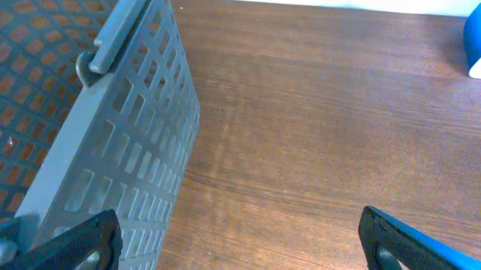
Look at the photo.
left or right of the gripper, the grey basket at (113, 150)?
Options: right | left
left
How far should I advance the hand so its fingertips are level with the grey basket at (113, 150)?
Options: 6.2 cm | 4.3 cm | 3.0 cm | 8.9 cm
8.9 cm
